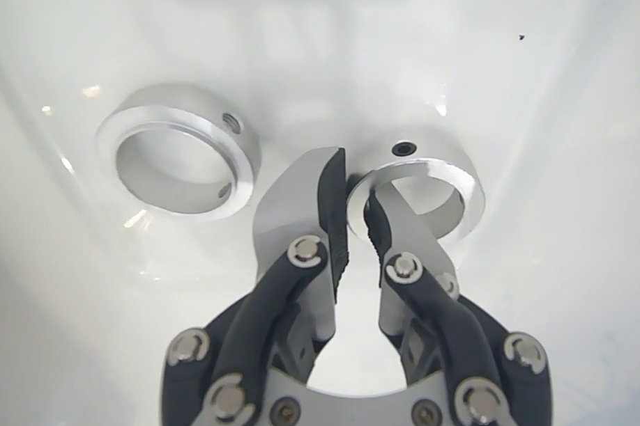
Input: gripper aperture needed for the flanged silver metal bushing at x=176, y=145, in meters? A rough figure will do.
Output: 0.05 m
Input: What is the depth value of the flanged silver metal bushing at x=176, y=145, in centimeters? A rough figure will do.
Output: 11 cm
